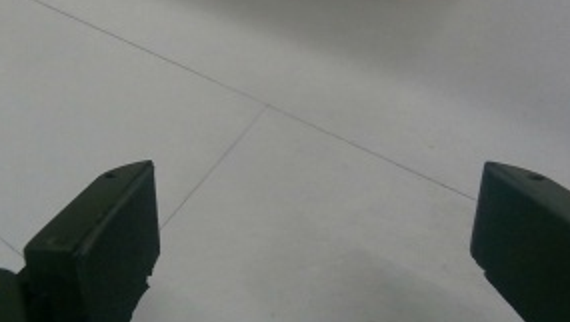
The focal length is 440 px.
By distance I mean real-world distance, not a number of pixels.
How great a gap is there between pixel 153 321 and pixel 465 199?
10.6 cm

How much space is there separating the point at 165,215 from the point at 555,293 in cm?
11.2

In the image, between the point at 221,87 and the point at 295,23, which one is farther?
the point at 295,23

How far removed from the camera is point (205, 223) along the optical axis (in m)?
0.143

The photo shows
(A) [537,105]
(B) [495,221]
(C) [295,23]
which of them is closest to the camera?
(B) [495,221]

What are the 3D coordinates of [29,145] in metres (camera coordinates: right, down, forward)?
(-0.098, -0.006, 0.163)

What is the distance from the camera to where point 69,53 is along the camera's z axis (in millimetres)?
192

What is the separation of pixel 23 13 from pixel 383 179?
189mm

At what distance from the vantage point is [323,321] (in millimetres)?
124

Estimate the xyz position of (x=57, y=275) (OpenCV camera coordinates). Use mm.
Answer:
(-34, 17, 64)

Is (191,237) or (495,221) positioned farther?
(191,237)

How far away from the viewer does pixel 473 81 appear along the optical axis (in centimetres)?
17.6

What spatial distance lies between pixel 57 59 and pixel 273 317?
5.81 inches

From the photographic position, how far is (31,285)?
0.065m

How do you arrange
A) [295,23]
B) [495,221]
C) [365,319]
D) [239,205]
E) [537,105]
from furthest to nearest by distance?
1. [295,23]
2. [537,105]
3. [239,205]
4. [365,319]
5. [495,221]

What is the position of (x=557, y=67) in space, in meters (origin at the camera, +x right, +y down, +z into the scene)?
(0.111, -0.038, 0.179)

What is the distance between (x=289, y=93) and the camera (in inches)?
6.87

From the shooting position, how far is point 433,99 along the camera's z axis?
171 millimetres

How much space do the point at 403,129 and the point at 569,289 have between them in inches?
3.86

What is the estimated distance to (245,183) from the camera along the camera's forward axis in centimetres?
15.1

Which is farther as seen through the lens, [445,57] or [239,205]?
[445,57]

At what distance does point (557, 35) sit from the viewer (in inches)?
7.49

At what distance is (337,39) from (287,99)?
41mm
